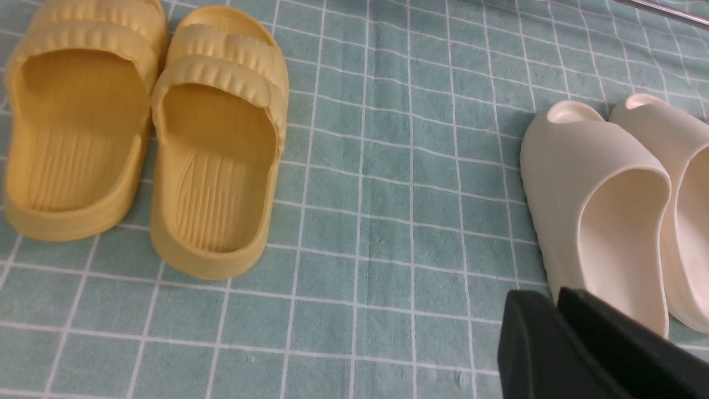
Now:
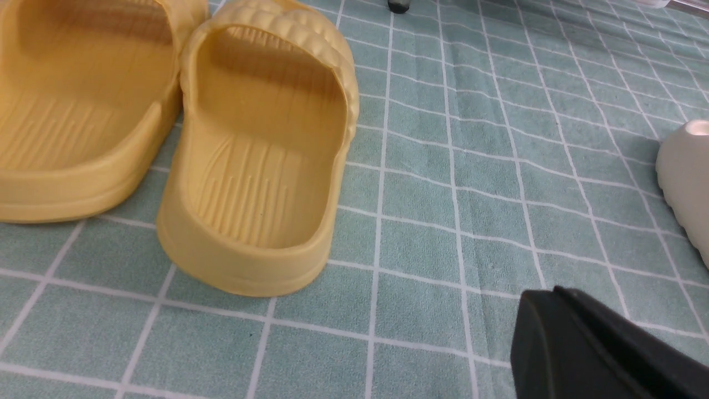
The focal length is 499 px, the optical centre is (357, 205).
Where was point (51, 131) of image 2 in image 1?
[65, 163]
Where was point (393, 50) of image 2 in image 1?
[324, 37]
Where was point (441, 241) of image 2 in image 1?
[345, 223]
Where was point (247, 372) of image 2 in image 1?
[216, 324]
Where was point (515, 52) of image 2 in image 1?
[431, 26]
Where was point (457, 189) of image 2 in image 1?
[363, 178]
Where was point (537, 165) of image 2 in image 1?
[427, 150]
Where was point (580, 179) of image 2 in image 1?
[459, 159]
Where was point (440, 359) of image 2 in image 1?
[335, 307]
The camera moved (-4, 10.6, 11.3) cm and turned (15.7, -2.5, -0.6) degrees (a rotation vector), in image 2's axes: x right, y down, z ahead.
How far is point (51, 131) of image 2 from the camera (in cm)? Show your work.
Match in image 1: (65, 163)
Lens distortion: small
Corrected for the turn = (65, 163) rotated by (-15.7, 2.5, 0.6) degrees = (90, 297)
Parallax in y = 297 − 131 = 166 px
Pixels from centre = 297 − 205 = 92 px
Depth = (focal length × move down − pixels from centre × move ahead) ÷ parallax = (499 × 10.6 − 92 × 11.3) ÷ 166 = (5289.4 − 1039.6) ÷ 166 = 4249.8 ÷ 166 = 25.6 cm
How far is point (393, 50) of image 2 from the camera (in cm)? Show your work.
Match in image 1: (324, 37)
Lens distortion: small
Corrected for the turn = (324, 37) rotated by (-15.7, 2.5, 0.6) degrees = (348, 180)
Parallax in y = 180 − 50 = 130 px
Pixels from centre = 180 − 205 = -25 px
Depth = (focal length × move down − pixels from centre × move ahead) ÷ parallax = (499 × 10.6 − (-25) × 11.3) ÷ 130 = (5289.4 − (-282.5)) ÷ 130 = 5571.9 ÷ 130 = 42.9 cm
